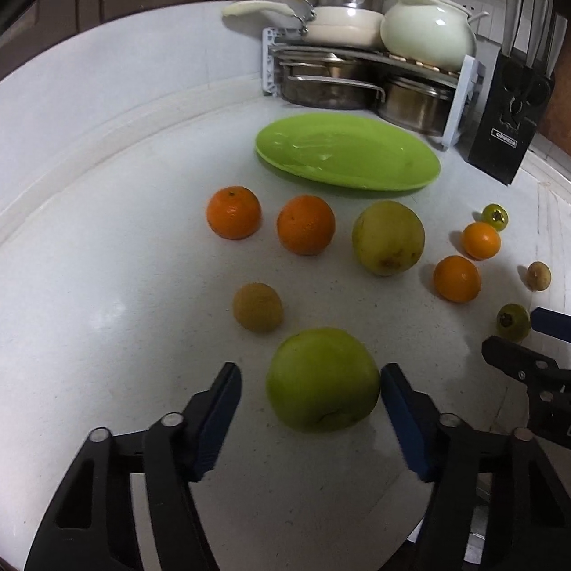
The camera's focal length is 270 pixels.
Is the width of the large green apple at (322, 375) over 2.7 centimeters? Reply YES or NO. YES
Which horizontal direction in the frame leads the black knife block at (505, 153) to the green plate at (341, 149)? left
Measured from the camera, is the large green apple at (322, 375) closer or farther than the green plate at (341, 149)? closer
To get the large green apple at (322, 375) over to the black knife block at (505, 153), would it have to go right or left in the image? right
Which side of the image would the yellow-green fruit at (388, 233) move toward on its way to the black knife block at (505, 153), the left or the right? right
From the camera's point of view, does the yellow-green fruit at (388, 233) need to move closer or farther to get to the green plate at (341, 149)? farther
